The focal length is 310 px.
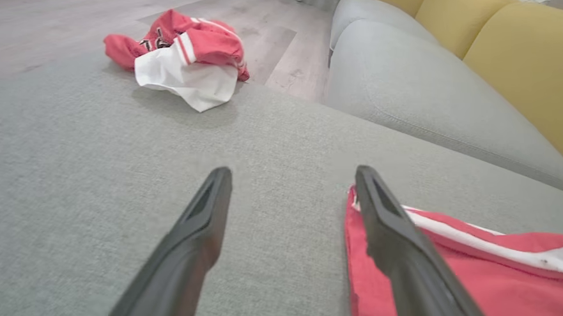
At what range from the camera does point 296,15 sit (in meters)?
2.791

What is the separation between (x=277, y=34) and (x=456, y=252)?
205.7 cm

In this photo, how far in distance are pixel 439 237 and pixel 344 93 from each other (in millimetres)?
621

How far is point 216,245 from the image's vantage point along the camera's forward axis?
85 millimetres

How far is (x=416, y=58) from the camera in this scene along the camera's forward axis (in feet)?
3.215

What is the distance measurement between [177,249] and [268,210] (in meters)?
0.183

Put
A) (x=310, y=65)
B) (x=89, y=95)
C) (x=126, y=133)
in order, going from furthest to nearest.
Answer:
(x=310, y=65) > (x=89, y=95) > (x=126, y=133)

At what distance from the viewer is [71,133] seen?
27.2 cm

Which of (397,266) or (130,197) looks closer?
(397,266)

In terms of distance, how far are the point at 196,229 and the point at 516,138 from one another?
32.05 inches

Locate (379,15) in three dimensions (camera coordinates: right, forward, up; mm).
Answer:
(547, 1686, 796)

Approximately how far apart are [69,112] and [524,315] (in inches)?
16.21

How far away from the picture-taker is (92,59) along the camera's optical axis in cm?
40.0

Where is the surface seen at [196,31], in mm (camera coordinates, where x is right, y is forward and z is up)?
(-89, 327, 134)

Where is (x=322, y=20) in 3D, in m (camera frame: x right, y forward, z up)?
(0.395, 2.952, 1.325)

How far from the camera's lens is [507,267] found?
249mm

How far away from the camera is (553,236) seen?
27.0cm

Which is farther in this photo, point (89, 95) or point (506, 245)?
point (89, 95)

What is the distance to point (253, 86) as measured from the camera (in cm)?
46.6

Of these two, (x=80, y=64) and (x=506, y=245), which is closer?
(x=506, y=245)

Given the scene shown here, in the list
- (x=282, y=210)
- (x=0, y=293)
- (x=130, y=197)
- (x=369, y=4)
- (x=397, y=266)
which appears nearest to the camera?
(x=397, y=266)

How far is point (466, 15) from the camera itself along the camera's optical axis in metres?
1.599

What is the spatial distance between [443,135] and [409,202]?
1.273ft
